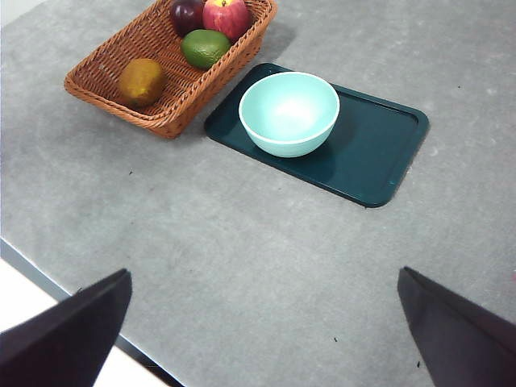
State the distance between the gripper fingertips and the yellowish fruit located at (x=143, y=81).
[A] 44cm
[B] 30cm
A
State the distance between the gripper fingertips and the bowl located at (x=289, y=112).
[A] 157cm
[B] 38cm
[C] 78cm
[D] 19cm
B
State the distance between the gripper fingertips and the dark tray located at (x=380, y=144).
[A] 54cm
[B] 37cm
B
